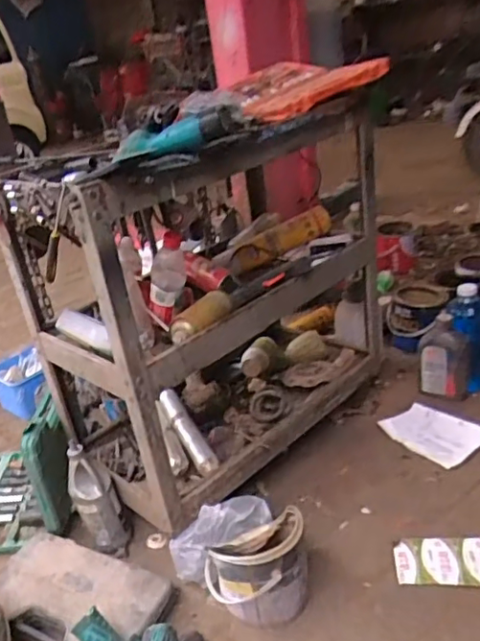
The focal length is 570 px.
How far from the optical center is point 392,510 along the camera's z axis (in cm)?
115.6

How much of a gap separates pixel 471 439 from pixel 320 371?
0.359 m

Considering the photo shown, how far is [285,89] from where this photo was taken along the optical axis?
3.964ft

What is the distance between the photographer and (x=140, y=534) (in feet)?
3.682

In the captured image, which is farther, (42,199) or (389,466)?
(389,466)

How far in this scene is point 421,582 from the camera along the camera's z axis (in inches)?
40.11

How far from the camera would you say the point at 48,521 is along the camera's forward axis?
1085 mm

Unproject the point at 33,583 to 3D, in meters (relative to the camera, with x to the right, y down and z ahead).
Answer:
(-0.377, 0.479, 0.989)

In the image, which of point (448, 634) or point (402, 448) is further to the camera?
point (402, 448)

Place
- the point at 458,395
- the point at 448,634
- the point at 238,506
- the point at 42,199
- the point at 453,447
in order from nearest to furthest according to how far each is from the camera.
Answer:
the point at 42,199, the point at 448,634, the point at 238,506, the point at 453,447, the point at 458,395

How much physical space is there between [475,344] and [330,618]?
831 mm

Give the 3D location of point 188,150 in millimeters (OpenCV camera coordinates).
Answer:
(-74, -235, 803)

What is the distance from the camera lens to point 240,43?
5.398 feet

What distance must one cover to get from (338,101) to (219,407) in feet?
2.215

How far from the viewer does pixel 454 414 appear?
1389 mm

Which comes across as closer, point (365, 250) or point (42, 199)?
point (42, 199)

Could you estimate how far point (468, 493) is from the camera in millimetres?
1190

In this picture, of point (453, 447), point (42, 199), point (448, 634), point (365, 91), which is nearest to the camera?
point (42, 199)

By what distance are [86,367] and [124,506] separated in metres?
0.331

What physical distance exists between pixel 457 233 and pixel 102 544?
5.691ft

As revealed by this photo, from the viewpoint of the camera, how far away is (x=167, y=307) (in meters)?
1.025

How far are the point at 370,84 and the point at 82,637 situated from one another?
1113mm

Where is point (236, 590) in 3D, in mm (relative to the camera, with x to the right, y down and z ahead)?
(-8, 435, 908)
